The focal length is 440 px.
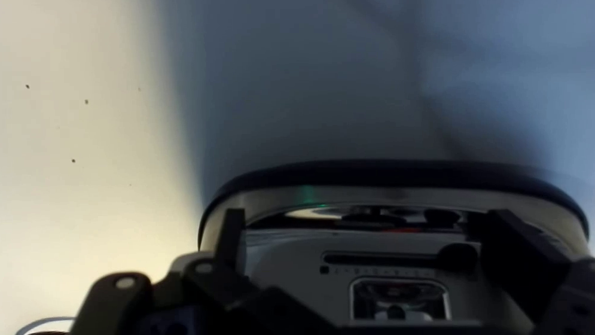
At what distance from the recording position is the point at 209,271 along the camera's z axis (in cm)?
11.3

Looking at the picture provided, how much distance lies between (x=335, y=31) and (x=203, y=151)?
0.084 meters

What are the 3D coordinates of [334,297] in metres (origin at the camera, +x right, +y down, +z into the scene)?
(0.013, 0.045, 0.153)

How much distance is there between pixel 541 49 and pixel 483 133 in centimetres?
3.9

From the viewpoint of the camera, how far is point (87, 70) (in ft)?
0.586

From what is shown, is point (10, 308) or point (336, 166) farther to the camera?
point (10, 308)

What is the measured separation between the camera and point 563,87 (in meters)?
0.168

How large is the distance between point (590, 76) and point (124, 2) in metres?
0.171

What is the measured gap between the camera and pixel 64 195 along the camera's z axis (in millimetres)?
233

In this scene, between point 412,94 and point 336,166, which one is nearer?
point 412,94

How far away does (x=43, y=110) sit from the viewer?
195mm

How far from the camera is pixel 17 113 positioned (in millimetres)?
197

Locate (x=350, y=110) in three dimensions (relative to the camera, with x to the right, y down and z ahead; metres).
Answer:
(0.022, -0.023, 0.183)

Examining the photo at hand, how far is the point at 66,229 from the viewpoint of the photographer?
254 millimetres

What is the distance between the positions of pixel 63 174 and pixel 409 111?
0.174 meters

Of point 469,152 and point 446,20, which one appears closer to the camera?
point 446,20

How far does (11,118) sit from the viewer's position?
199 mm

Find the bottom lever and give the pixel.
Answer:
(457, 257)
